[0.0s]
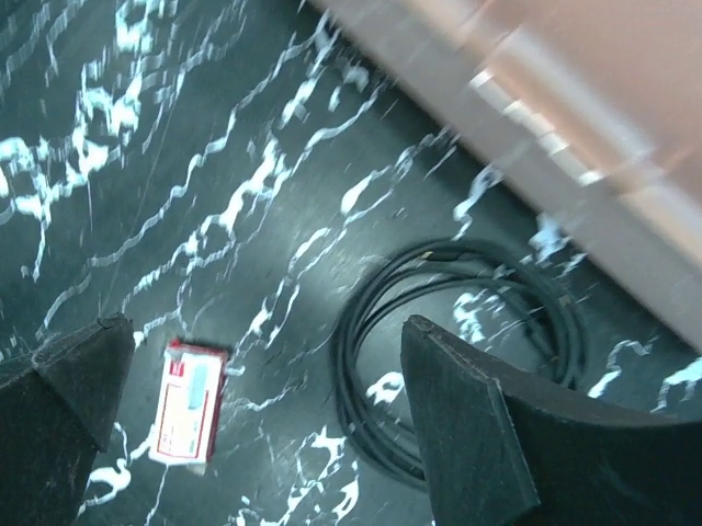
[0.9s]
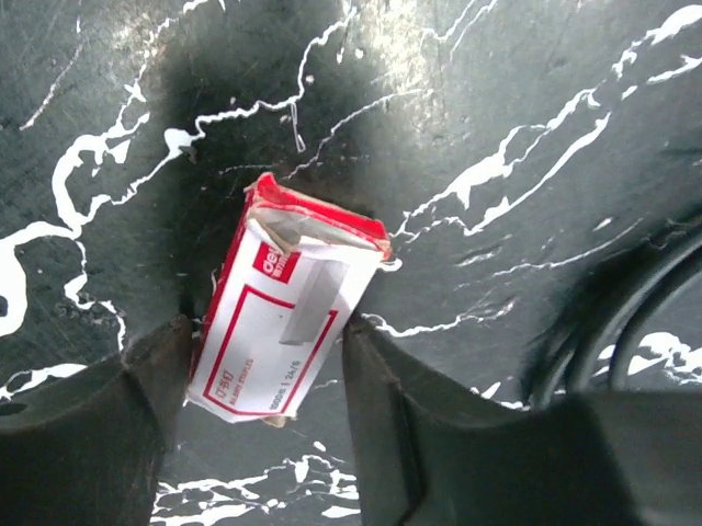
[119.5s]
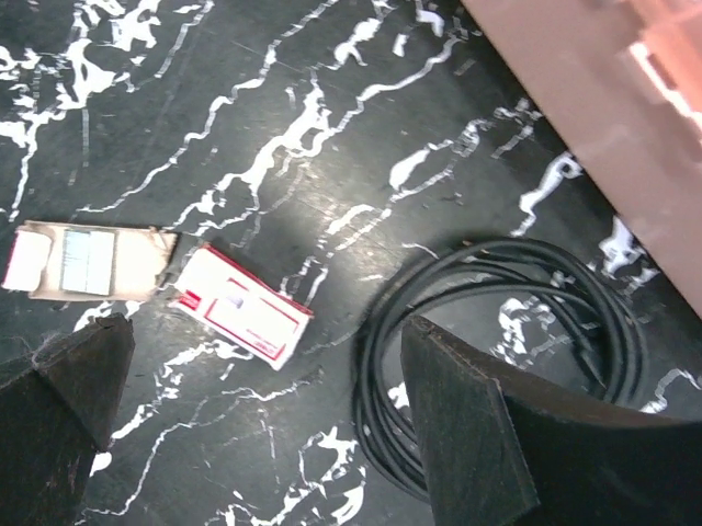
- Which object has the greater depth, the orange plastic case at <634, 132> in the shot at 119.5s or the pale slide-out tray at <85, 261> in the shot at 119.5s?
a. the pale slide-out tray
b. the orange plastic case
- a. the pale slide-out tray
